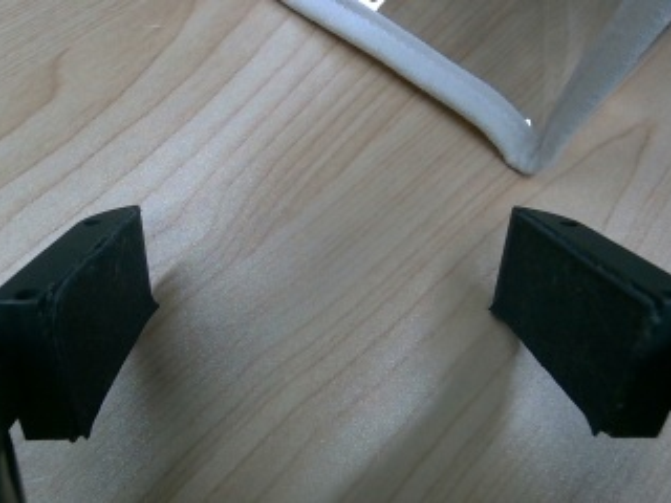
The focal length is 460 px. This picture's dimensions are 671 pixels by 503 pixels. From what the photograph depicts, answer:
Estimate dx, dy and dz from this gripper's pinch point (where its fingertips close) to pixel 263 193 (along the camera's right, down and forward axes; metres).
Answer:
(-0.014, -0.011, 0.012)

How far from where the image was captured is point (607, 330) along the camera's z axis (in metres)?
0.074

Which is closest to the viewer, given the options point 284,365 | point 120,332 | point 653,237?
point 120,332

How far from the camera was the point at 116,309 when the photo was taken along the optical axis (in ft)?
0.262

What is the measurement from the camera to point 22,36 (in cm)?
13.1

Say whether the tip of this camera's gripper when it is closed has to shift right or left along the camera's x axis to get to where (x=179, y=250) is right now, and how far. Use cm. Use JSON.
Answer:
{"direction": "left", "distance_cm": 3.4}

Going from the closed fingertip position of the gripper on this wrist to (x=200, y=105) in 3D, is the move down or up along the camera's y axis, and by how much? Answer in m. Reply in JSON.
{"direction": "up", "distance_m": 0.037}

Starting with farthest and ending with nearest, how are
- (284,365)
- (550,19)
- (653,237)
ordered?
(550,19), (653,237), (284,365)

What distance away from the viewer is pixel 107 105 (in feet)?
0.410

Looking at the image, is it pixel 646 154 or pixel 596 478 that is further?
pixel 646 154

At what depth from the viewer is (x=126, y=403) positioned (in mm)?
96

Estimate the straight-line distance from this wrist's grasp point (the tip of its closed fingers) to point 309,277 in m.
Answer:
0.012

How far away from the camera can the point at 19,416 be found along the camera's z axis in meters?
0.066

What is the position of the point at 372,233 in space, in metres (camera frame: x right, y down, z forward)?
(0.009, -0.005, 0.118)

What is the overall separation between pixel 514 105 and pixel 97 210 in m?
0.121

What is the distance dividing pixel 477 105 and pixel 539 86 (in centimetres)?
2.9

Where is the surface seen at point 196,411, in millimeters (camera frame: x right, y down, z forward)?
(-31, 35, 97)

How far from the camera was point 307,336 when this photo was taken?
0.106 m

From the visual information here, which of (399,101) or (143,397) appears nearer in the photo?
(143,397)

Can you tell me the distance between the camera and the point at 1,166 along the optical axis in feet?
0.375

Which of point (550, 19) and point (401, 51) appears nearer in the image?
point (401, 51)

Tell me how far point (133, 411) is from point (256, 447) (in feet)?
0.093

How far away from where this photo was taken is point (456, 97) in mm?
128

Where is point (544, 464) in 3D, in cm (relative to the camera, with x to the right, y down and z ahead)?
(4.4, 4.5, 10.1)

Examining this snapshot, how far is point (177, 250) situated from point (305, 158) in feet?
0.139

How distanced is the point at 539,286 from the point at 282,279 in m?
0.056

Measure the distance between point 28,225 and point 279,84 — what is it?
7.9cm
